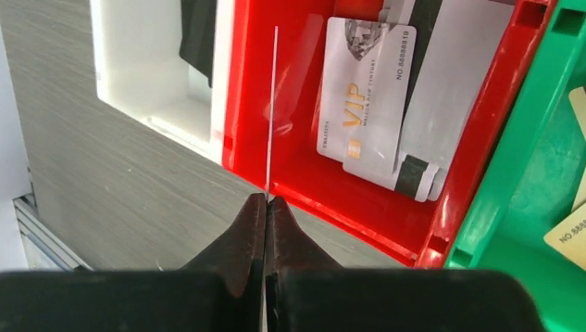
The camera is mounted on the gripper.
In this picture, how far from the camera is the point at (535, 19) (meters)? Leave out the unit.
0.120

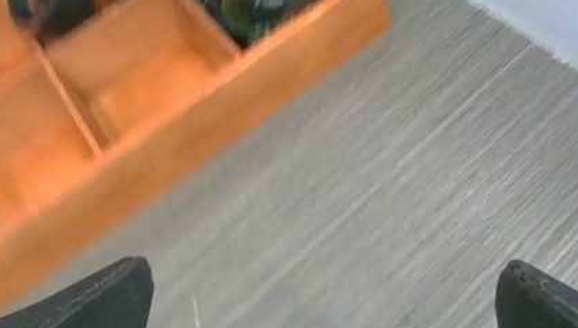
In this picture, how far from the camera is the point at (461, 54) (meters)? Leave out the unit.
0.333

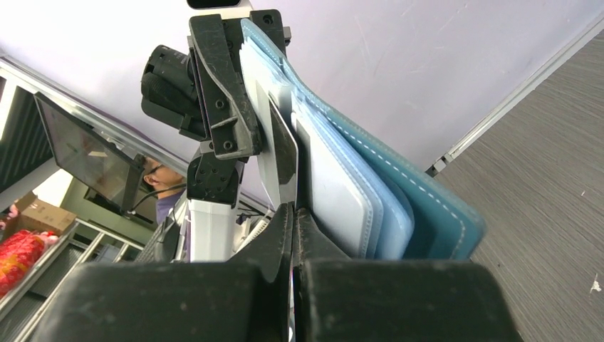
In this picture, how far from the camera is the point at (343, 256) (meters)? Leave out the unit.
0.084

